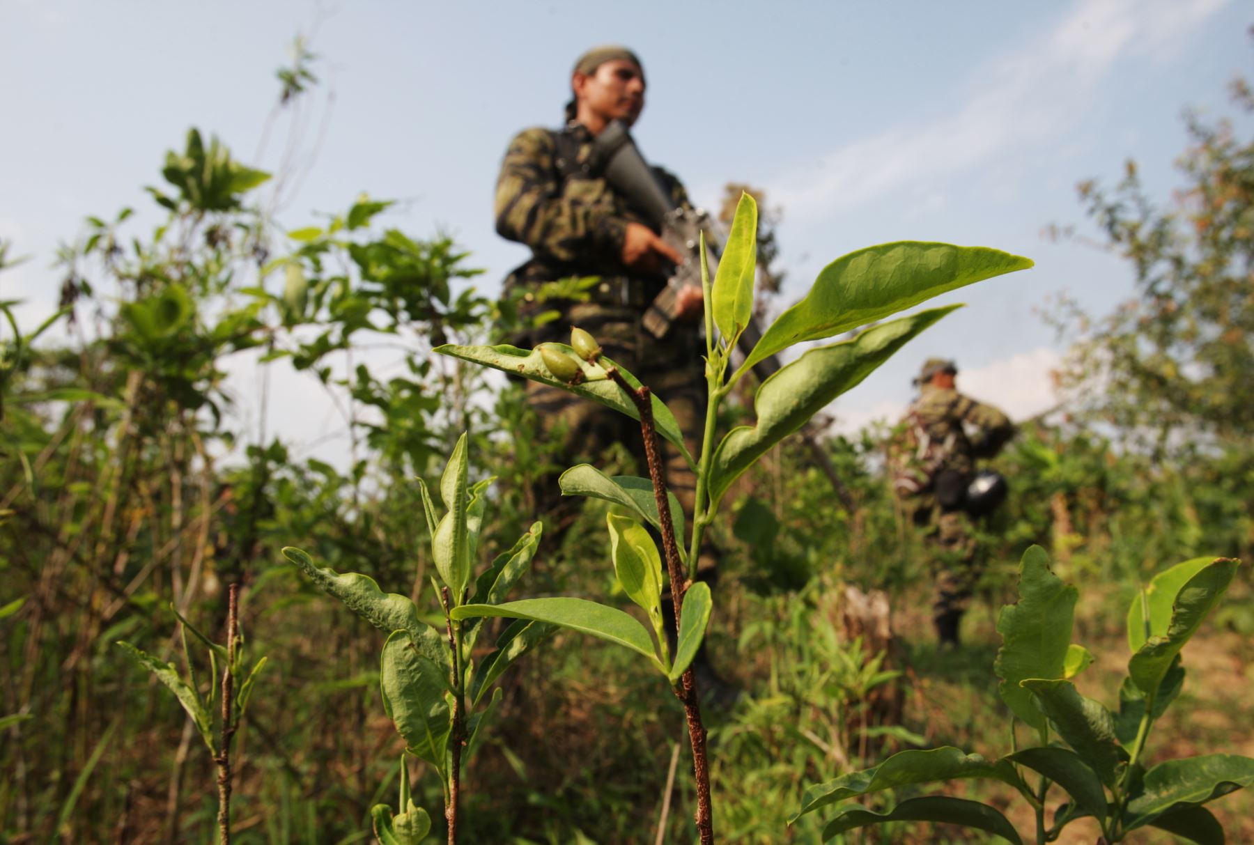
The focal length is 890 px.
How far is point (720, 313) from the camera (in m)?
0.441
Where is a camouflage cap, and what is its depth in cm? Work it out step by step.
Pixel: (595, 63)
Opposite edges: (566, 104), (623, 47)
Apparent span = sqrt((623 - 566)^2 + (104 - 47)^2) = 81 px
Physical span ≈ 19.8 cm
Depth = focal length * physical span / apparent span = 890 * 19.8 / 81 = 217.6 cm
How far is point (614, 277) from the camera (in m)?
1.883
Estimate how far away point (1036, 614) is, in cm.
46.4
